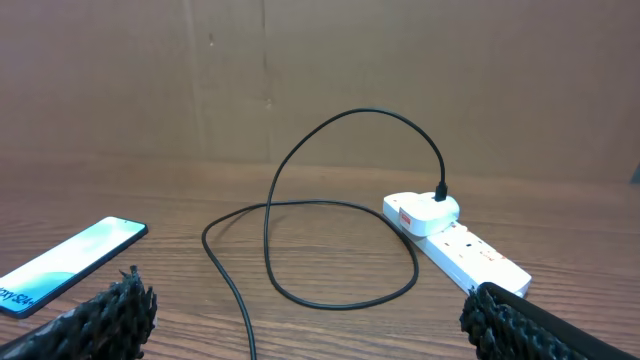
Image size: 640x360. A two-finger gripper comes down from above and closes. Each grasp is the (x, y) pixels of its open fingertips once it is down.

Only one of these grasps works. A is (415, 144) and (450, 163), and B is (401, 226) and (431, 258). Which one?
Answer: A

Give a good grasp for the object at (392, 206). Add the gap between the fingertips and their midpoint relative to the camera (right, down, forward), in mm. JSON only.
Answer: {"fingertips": [[419, 147], [465, 175]], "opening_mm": 87, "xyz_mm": [142, -21, 373]}

